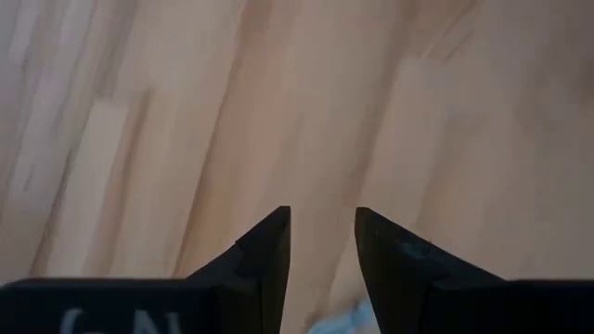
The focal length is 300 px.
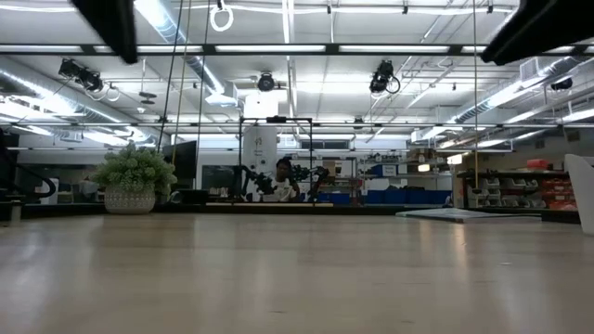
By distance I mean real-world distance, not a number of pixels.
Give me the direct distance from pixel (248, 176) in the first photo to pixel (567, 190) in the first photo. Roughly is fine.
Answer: Approx. 249 mm.
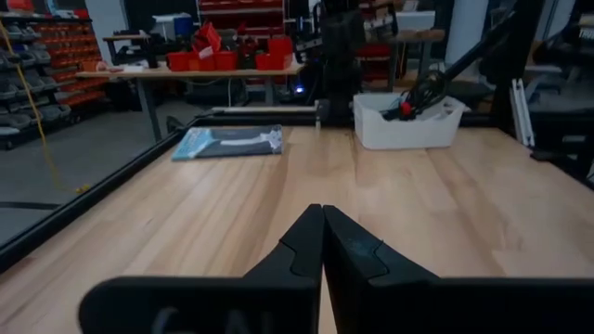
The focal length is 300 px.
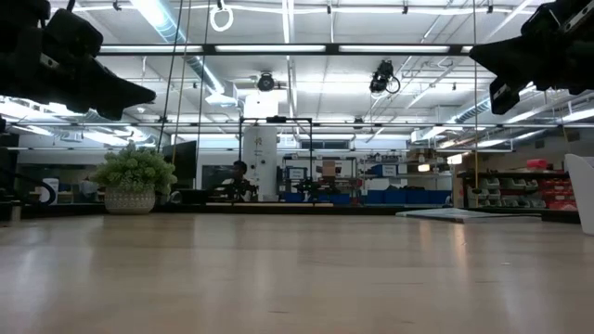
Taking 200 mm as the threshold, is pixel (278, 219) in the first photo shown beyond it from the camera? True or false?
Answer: False.
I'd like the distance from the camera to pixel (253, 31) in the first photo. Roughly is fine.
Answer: Approx. 265 mm.
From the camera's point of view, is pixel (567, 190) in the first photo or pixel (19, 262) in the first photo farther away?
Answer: Pixel (19, 262) in the first photo.
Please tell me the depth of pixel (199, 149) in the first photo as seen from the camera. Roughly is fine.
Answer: Approx. 269 mm.
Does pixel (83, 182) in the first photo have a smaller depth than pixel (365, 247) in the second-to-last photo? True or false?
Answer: False.
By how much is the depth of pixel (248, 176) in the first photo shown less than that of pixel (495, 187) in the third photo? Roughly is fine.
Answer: 183 mm.
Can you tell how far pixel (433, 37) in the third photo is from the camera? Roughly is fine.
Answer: Approx. 2034 mm.
